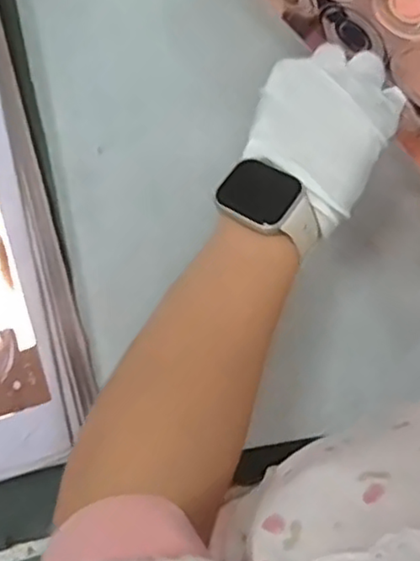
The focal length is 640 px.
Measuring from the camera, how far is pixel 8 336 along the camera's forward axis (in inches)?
16.14

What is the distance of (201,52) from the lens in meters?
0.46

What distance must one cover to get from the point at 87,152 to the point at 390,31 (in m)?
0.25

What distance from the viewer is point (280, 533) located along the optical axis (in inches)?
8.58

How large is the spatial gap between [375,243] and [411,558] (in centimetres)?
29.5

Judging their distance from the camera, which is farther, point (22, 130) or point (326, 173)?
point (22, 130)

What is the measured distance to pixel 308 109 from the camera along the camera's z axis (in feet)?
1.17

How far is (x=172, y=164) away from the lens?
45.8 centimetres

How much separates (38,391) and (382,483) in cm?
25.0

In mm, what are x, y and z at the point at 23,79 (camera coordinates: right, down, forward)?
(-138, -149, 462)

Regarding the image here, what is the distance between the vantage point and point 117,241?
450mm

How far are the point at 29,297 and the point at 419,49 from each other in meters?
0.34

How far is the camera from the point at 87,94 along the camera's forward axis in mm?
464

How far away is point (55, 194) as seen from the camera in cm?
45.3

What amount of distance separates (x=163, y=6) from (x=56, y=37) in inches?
3.31

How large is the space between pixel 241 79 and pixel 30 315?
0.22 metres

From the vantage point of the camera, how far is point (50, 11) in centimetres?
47.1

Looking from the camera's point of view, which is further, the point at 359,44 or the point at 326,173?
the point at 359,44

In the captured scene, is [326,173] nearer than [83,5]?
Yes

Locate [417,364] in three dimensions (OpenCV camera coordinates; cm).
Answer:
(14.0, 5.5, 44.8)

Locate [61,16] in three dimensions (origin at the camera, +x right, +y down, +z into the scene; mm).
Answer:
(-114, -201, 471)
